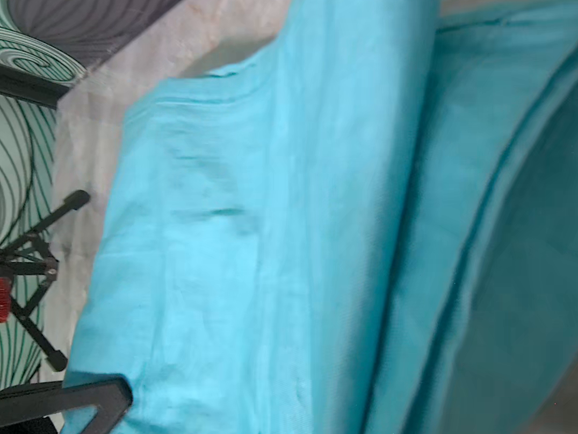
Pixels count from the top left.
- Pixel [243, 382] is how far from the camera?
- 16.1 centimeters
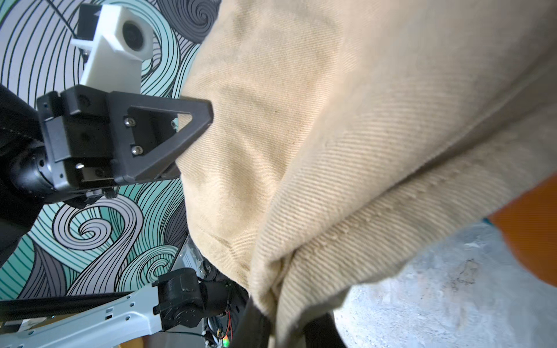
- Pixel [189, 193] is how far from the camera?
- 16.2 centimeters
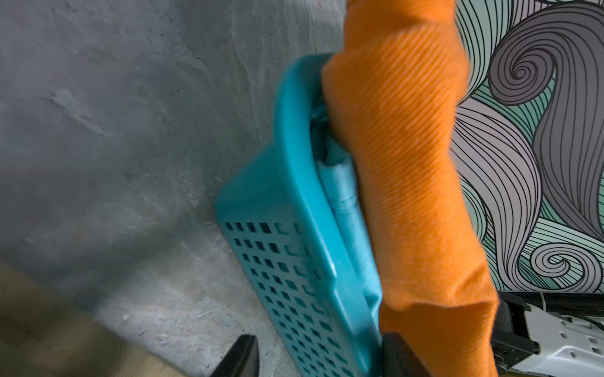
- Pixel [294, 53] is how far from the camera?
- 27.0 centimeters
